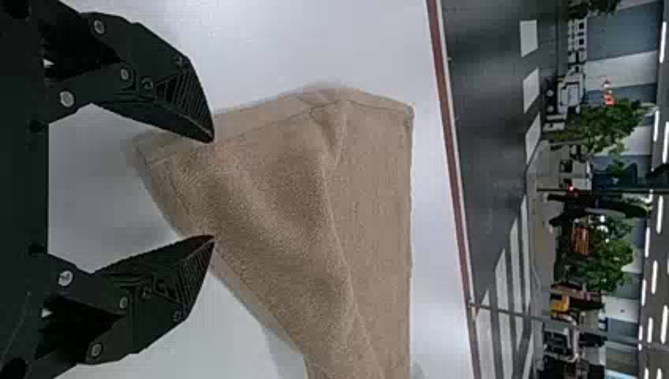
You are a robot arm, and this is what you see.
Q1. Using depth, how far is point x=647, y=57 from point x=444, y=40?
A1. Somewhere around 1202.1 centimeters.

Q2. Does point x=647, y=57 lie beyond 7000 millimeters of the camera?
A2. yes

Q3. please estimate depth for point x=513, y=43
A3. Maybe 507.7 centimeters.

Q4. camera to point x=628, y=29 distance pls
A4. Estimated at 1066.2 centimeters.

